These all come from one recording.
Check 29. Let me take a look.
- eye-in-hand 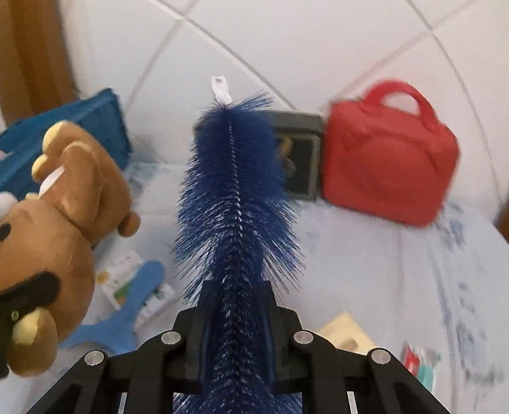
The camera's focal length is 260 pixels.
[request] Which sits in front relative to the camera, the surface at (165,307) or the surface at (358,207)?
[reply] surface at (165,307)
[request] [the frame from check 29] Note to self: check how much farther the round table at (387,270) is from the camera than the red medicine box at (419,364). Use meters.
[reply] 0.148
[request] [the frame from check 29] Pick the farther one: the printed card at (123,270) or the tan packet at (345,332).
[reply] printed card
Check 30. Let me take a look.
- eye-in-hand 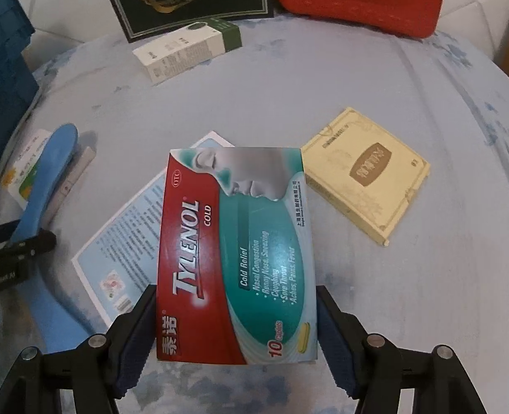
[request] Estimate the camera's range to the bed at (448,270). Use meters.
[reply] 0.158
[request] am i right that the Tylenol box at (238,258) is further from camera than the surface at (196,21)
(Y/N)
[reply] N
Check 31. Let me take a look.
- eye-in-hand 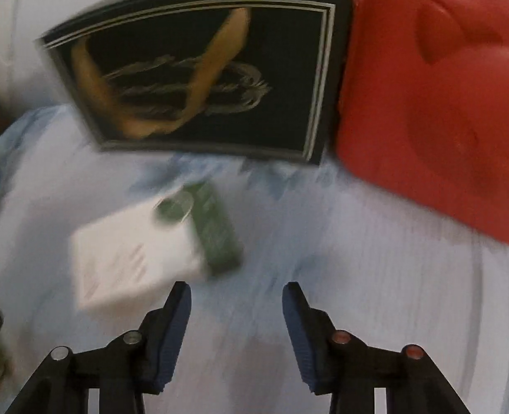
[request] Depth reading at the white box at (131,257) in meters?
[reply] 0.165
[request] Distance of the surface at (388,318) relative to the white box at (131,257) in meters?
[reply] 0.204
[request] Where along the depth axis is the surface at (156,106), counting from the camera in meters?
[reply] 0.201
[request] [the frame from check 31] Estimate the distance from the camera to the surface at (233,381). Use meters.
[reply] 0.149
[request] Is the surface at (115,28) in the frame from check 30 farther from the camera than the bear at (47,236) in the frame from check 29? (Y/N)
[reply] Y
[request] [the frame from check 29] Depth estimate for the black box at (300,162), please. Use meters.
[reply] 0.522
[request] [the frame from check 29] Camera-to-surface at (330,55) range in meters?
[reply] 0.489
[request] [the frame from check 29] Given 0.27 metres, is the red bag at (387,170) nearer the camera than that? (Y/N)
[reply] N
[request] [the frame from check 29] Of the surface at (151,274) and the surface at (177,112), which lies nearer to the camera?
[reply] surface at (151,274)
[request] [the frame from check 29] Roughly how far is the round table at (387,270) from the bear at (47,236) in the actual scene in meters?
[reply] 0.490
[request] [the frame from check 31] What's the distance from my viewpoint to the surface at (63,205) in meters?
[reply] 0.230
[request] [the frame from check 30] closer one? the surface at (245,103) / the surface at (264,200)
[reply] surface at (264,200)
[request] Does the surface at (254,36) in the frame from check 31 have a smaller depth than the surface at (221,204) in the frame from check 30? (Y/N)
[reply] N
